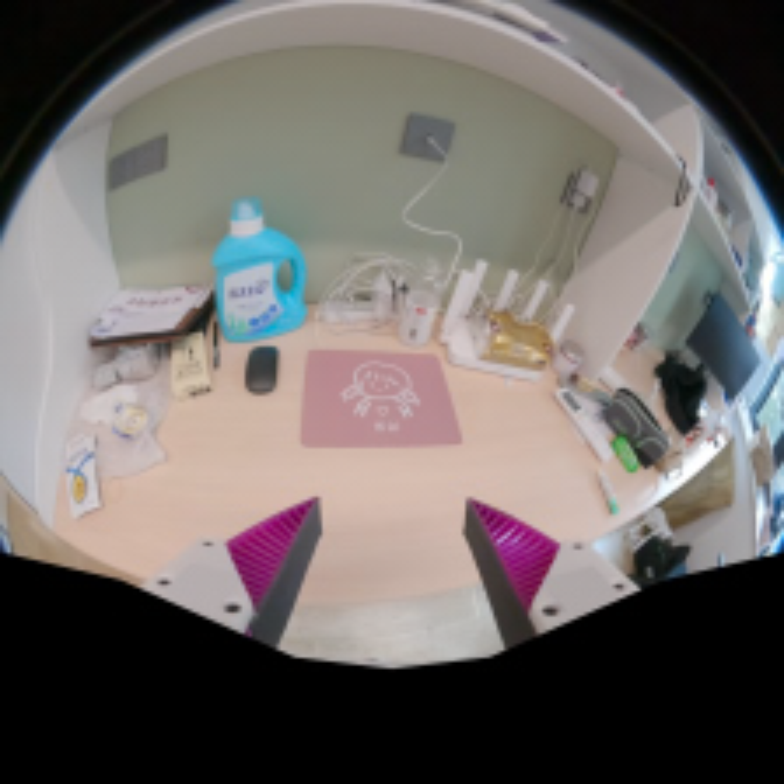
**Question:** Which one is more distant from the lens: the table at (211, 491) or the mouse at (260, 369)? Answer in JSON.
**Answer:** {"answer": "mouse"}

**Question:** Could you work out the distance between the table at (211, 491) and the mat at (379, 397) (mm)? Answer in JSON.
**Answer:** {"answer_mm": 316}

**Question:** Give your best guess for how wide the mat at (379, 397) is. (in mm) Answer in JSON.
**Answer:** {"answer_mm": 259}

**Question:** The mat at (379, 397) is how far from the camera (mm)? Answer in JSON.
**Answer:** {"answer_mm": 528}

